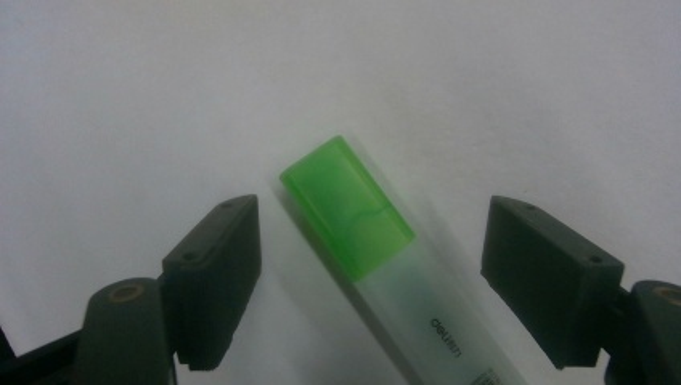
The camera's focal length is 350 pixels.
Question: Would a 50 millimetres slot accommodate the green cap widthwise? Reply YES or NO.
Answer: YES.

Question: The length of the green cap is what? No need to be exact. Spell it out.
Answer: Thirty-nine millimetres.

